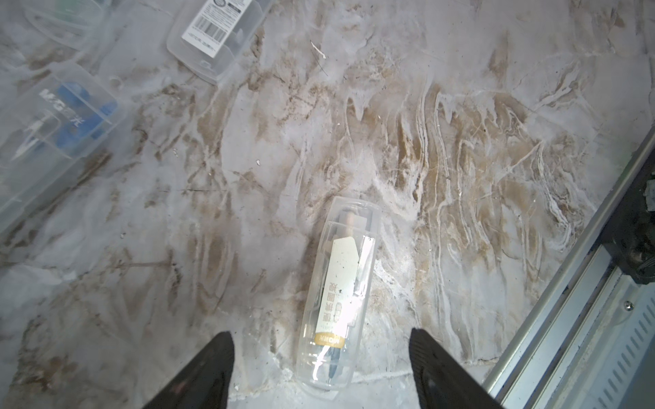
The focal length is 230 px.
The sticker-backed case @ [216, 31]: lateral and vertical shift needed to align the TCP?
7.7 centimeters left / 12.2 centimeters up
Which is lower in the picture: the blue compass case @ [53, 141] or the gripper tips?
the gripper tips
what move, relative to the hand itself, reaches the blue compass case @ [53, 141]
16.9 centimeters left / 6.0 centimeters up / 8.6 centimeters forward
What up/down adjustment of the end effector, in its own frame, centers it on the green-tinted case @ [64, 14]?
12.9 centimeters up
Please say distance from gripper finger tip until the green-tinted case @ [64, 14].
24.5 centimeters
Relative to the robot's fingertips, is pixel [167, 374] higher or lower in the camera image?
lower
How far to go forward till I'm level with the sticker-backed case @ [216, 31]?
14.1 centimeters
